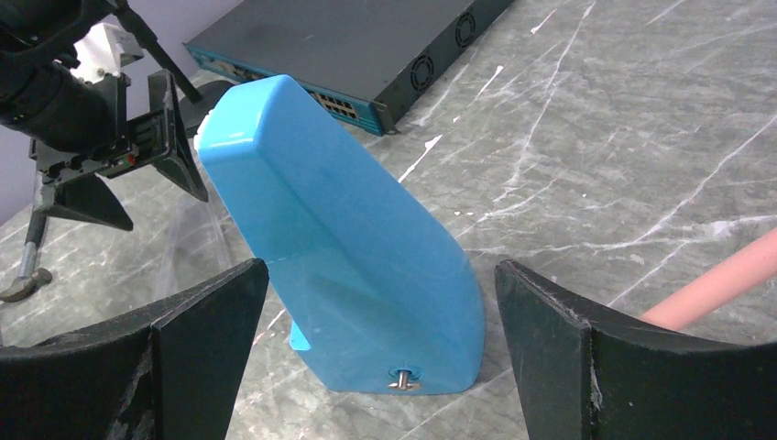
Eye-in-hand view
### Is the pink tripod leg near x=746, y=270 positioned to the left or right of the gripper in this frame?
That's right.

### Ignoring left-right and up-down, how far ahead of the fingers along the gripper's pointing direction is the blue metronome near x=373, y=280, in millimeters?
6 mm or so.

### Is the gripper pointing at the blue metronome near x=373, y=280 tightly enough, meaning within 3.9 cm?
Yep

